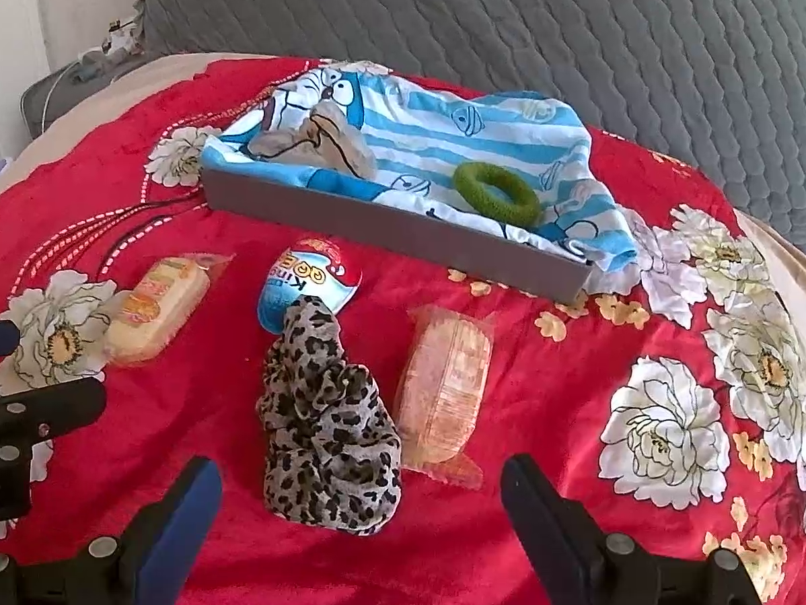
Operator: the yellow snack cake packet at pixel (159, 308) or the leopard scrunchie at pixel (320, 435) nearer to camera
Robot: leopard scrunchie
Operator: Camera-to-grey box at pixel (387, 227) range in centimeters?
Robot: 27.2
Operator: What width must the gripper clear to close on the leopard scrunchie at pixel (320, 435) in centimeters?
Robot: 5.6
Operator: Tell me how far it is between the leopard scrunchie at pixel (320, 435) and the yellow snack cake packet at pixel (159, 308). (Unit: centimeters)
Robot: 13.2
